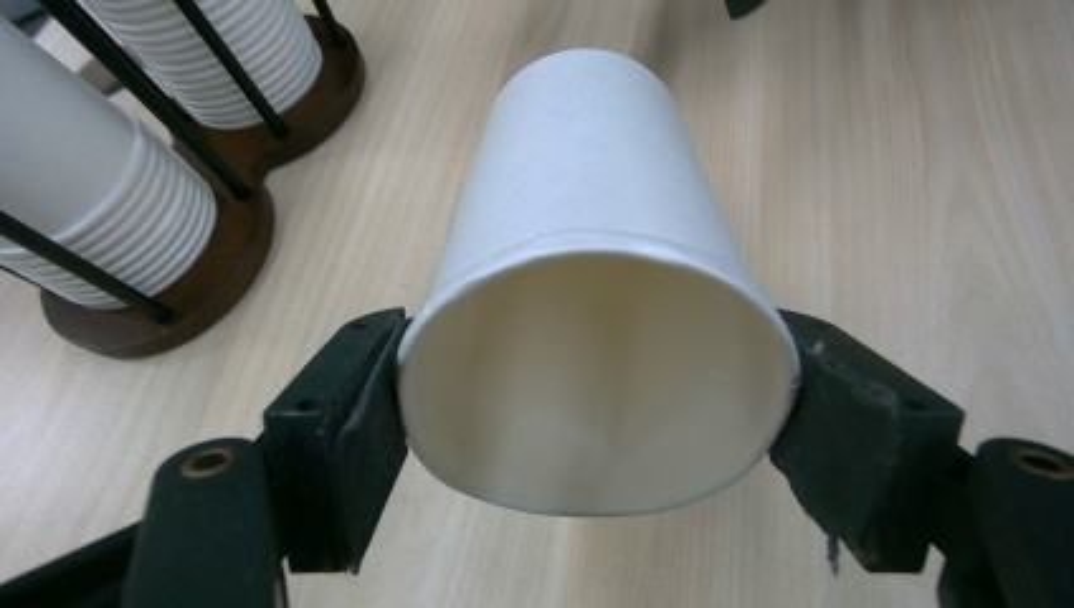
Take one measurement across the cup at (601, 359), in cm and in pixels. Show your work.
True size ≈ 7.2 cm
Endpoints: (543, 512), (688, 136)
Size in pixels = √((688 − 543)² + (512 − 136)²) = 403 px
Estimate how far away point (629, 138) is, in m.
0.090
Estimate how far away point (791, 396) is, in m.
0.080
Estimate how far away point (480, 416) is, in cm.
8.5
